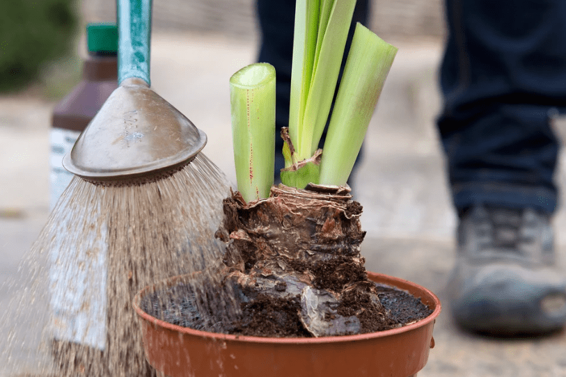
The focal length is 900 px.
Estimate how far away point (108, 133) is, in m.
0.524
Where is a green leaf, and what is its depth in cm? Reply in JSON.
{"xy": [354, 103], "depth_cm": 53.9}
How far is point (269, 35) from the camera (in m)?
0.921
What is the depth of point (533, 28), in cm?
88.9
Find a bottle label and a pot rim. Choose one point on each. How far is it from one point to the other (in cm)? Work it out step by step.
Bottle label: at (76, 268), depth ≈ 68.2 cm
Pot rim: at (301, 340), depth ≈ 47.4 cm
Difference in the image plane ≈ 16.7 cm
Depth difference = 68.2 - 47.4 = 20.8 cm
Straight-line distance = sqrt(difference in the image plane^2 + depth difference^2) = sqrt(16.7^2 + 20.8^2) = 26.7 cm
